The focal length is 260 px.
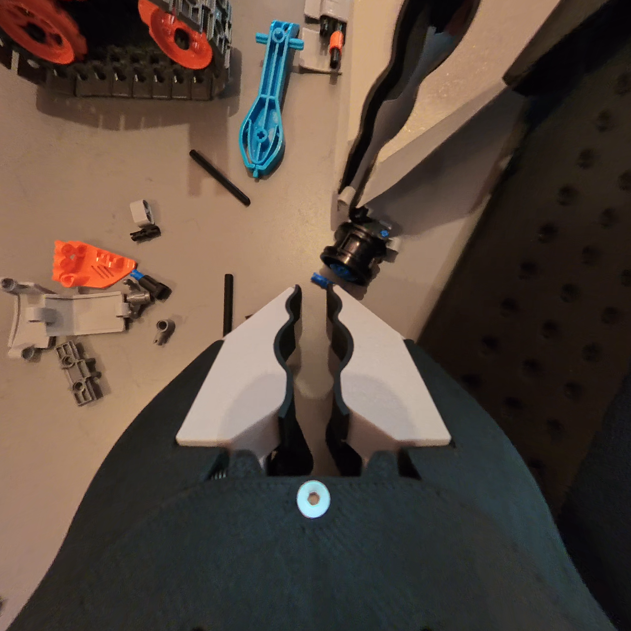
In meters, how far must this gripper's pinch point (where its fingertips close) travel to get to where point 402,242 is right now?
0.06

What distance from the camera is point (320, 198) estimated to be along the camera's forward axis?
16.1 cm

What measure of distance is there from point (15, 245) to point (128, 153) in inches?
3.52

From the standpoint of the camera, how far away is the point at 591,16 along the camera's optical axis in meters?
0.07

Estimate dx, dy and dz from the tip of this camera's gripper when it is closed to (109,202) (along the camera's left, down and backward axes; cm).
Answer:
(12.7, -5.4, -1.2)

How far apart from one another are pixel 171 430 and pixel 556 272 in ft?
0.59

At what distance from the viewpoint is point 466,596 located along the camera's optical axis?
0.127 feet

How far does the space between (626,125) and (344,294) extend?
0.17m

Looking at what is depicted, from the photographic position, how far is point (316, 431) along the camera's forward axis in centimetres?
15.6

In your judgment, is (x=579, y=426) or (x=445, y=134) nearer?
(x=445, y=134)

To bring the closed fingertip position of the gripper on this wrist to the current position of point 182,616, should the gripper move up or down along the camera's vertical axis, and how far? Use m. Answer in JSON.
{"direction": "down", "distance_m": 0.058}

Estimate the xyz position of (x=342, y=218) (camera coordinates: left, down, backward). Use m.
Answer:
(-0.016, -0.059, -0.160)

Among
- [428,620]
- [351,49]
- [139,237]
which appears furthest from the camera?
[139,237]

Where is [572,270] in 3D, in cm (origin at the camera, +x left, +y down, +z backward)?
(-13.1, -2.3, -13.5)

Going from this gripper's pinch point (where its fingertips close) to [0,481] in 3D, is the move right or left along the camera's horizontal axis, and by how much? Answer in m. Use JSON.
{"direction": "left", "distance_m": 0.188}

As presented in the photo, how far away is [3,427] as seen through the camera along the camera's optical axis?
159 mm

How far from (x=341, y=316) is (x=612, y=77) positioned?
193 mm

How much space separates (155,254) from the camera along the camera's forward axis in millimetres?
162

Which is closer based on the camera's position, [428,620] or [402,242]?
[428,620]

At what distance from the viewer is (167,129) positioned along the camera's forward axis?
0.17 meters

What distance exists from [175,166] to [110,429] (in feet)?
0.54

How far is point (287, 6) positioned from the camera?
0.543ft

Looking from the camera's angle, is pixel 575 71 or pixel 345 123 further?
pixel 575 71

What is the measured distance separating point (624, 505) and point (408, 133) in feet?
0.61

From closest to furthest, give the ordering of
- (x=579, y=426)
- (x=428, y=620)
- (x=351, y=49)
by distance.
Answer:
(x=428, y=620) → (x=351, y=49) → (x=579, y=426)

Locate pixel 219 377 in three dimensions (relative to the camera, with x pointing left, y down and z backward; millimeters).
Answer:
(29, 19, -80)

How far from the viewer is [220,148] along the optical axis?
164mm
